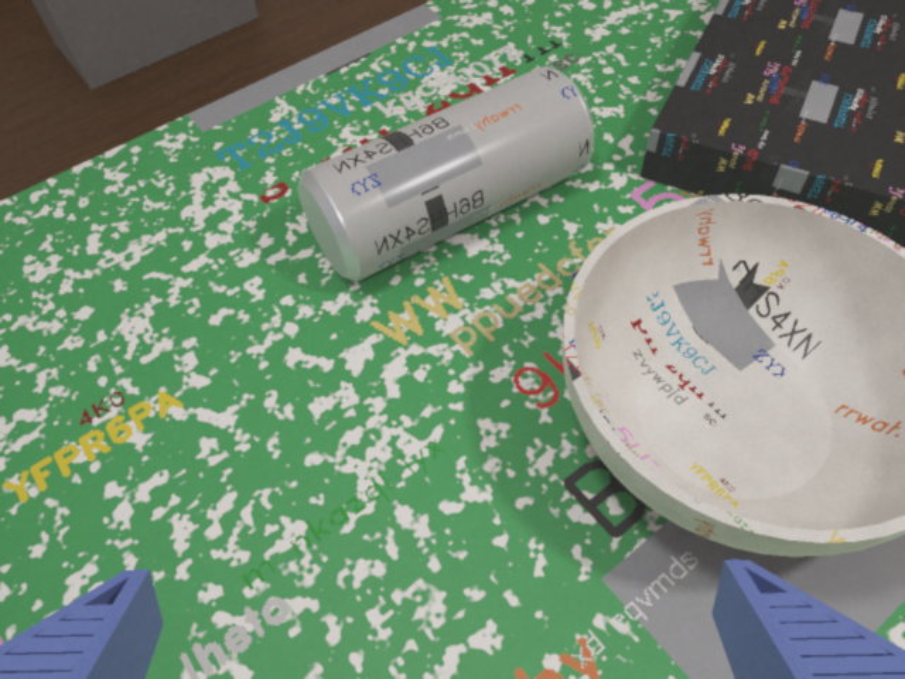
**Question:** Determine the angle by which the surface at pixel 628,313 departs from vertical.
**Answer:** 45 deg

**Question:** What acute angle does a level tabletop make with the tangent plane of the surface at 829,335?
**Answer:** 42 deg

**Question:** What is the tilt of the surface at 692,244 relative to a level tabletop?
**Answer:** 71 deg

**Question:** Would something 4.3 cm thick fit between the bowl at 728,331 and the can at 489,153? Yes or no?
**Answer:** yes

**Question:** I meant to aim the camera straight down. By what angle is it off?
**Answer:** 35 deg

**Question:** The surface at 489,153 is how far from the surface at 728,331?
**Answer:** 12.8 cm

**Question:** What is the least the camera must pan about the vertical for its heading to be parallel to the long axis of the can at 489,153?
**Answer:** 62 deg

